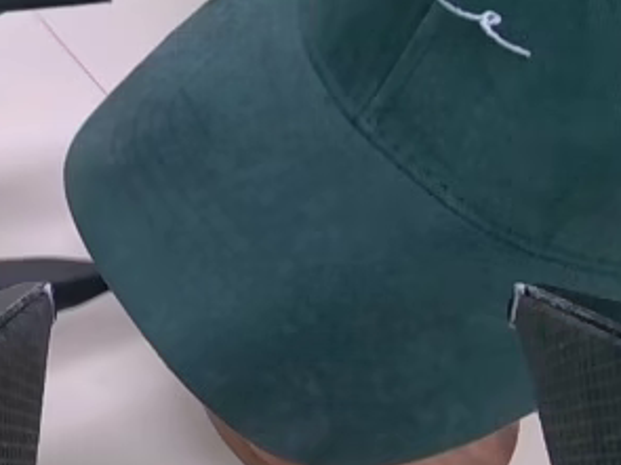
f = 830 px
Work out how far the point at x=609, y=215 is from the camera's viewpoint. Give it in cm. About 16.3 centimeters
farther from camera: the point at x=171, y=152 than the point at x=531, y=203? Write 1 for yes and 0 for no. 1
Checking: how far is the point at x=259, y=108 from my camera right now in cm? About 18.3 centimeters
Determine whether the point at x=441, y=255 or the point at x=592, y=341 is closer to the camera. The point at x=592, y=341
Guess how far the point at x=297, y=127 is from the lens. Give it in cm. About 18.0 centimeters
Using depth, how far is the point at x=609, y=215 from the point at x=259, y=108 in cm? About 7.3 centimeters
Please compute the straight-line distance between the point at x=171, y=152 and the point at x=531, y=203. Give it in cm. About 7.9 centimeters
